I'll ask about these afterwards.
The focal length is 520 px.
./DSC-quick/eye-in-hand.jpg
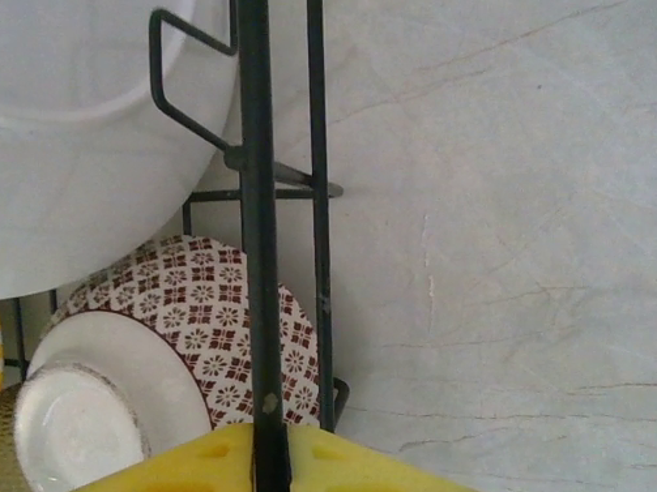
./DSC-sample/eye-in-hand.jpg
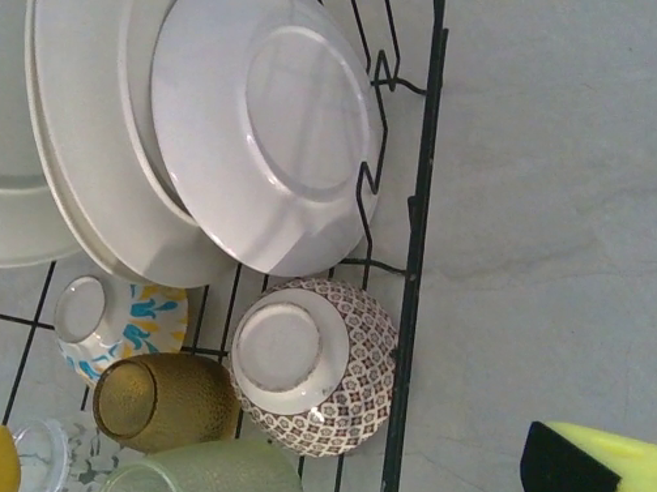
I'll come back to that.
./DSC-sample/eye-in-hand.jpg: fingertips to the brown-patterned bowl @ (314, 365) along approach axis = 0.157 metres.
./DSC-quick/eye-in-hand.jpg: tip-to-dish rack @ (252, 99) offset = 0.003 metres left; 0.061 metres up; 0.001 metres forward.
